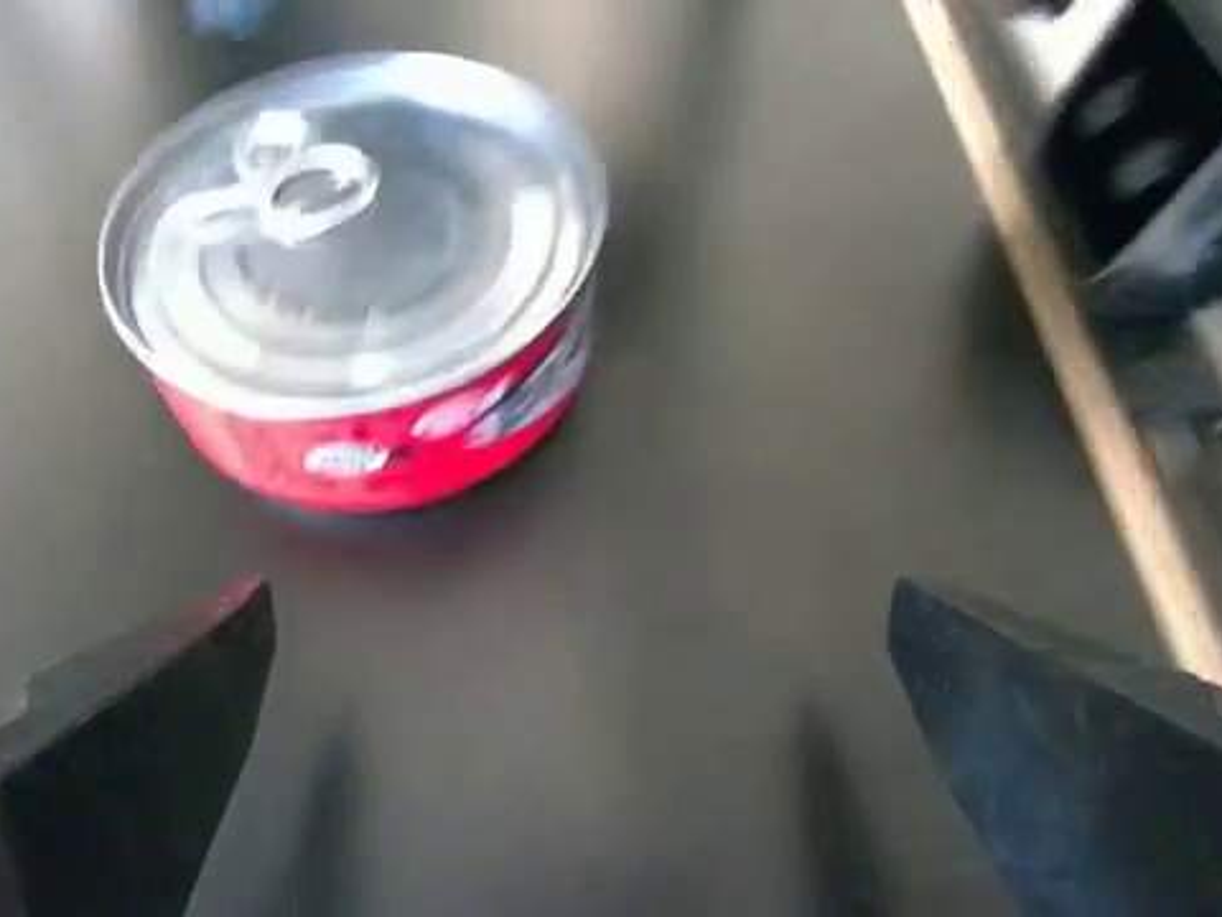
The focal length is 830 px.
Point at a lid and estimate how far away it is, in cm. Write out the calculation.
Location: (355, 227)
Endpoints: (103, 265), (603, 202)
Span in pixels = √((603 − 103)² + (265 − 202)²) = 504 px
Actual span ≈ 7.8 cm
Depth = focal length × actual span ÷ span in pixels = 830 × 7.8 ÷ 504 = 12.8 cm
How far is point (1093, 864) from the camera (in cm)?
7.4
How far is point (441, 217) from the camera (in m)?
0.126
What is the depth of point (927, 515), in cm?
14.5
